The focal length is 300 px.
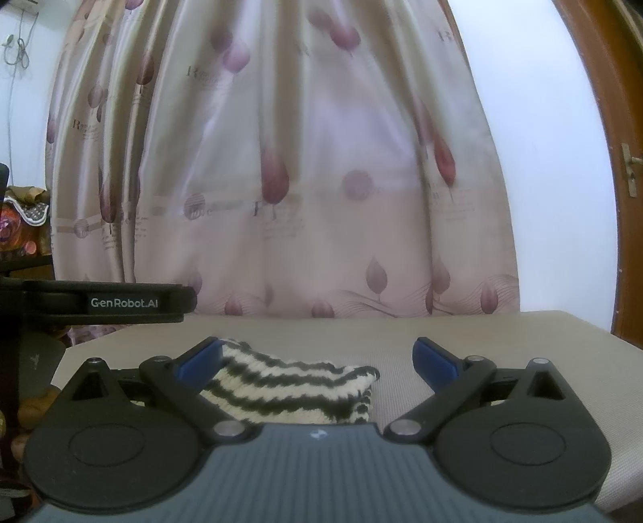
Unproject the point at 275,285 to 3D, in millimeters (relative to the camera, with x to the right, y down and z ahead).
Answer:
(-120, 38, 745)

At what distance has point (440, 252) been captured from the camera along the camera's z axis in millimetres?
645

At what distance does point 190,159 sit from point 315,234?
420 mm

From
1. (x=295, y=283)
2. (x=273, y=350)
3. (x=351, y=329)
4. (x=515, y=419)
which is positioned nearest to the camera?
(x=515, y=419)

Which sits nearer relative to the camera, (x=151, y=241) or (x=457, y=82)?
(x=457, y=82)

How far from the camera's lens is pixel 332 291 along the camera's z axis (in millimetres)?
740

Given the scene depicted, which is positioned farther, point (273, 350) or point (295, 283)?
point (295, 283)

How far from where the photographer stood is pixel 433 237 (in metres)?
0.648

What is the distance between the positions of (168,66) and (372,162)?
2.264 feet

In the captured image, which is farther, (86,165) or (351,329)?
(86,165)

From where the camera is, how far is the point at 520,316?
61.6 cm

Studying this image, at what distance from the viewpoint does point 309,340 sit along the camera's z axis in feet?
1.872

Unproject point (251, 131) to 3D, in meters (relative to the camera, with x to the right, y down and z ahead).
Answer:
(-0.184, -0.358, 0.693)

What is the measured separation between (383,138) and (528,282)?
527mm

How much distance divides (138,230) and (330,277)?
0.566 m

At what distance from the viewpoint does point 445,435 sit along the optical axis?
0.168 ft

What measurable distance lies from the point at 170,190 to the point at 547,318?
1054 mm

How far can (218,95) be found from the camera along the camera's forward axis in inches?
27.62

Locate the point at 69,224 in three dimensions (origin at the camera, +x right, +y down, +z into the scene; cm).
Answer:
(-96.1, -17.4, 81.4)

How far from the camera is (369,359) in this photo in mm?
459

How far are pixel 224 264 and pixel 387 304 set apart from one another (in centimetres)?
44.3

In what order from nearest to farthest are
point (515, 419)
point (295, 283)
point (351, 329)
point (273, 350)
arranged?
point (515, 419) < point (273, 350) < point (351, 329) < point (295, 283)

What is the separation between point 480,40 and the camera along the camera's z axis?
57.2 centimetres
